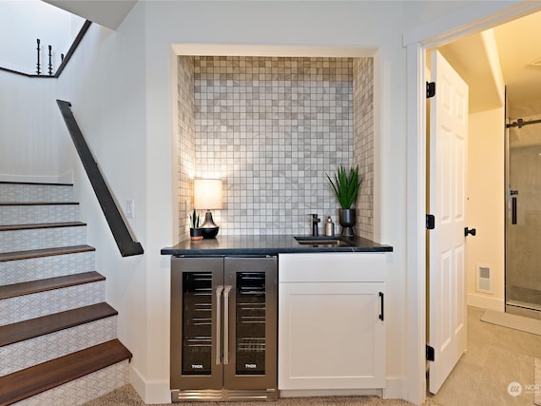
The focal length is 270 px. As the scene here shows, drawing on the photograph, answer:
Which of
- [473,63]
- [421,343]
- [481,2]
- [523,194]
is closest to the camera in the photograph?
[481,2]

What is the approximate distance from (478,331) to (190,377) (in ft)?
8.52

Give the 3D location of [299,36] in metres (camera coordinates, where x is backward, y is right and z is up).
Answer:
(-1.68, 0.18, 1.06)

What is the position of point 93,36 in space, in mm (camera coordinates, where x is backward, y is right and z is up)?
(-2216, -1462, 1378)

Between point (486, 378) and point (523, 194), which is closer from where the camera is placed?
point (486, 378)

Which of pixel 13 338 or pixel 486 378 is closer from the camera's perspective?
pixel 13 338

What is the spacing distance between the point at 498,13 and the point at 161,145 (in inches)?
76.5

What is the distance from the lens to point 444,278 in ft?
5.70

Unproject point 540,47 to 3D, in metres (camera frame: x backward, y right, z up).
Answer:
(-2.29, 2.36, 1.37)

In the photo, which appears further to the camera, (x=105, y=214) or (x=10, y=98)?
(x=10, y=98)

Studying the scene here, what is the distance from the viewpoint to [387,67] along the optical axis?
1672 millimetres

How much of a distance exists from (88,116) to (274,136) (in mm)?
1657

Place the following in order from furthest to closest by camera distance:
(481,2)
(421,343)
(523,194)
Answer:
(523,194), (421,343), (481,2)

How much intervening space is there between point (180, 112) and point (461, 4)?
69.3 inches

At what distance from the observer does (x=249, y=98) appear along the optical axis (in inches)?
87.9

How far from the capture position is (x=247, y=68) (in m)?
2.22

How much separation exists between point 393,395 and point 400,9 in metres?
2.39

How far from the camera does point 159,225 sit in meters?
1.64

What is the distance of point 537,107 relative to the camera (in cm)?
304

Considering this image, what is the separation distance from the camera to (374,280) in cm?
160

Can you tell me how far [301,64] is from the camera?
2254mm

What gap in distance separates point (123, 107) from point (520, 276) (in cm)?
432

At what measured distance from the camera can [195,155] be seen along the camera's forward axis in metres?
2.22
